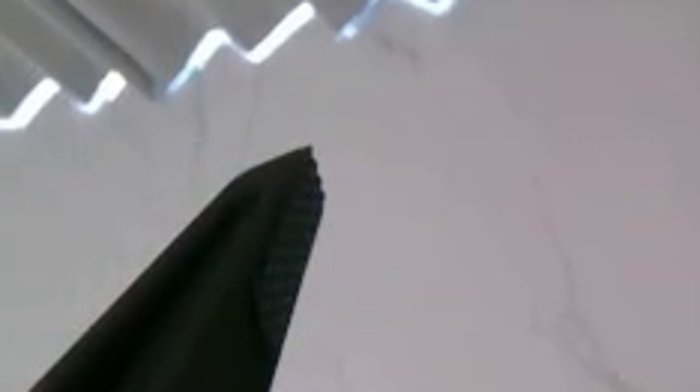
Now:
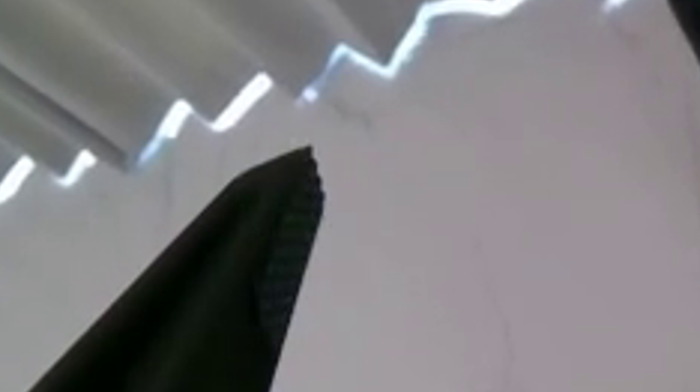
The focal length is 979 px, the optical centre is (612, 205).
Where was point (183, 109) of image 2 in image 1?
[219, 37]
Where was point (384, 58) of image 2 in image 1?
out of view
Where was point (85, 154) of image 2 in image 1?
[112, 76]
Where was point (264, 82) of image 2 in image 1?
[306, 12]
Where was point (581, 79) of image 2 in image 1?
[642, 20]
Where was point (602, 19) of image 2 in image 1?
out of view
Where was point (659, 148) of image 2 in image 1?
out of view
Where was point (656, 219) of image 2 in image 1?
out of view
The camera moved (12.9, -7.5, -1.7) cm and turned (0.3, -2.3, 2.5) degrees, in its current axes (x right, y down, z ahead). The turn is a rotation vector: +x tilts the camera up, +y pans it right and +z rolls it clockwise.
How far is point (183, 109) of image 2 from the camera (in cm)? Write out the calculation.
Same point in image 1: (219, 37)
Lens distortion: small
Corrected for the turn = (219, 37) rotated by (-0.3, 2.3, -2.5) degrees = (258, 61)
Parallax in x = 258 − 183 = 75 px
Pixels from centre = 258 − 612 = -354 px
Depth = (focal length × move right − pixels from centre × move ahead) ÷ parallax = (979 × 12.9 − (-354) × (-1.7)) ÷ 75 = (12629.1 − 601.8) ÷ 75 = 12027.3 ÷ 75 = 160.4 cm
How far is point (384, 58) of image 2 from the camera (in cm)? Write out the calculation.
Same point in image 1: out of view, so can't triangulate
Depth ≈ 152.0 cm
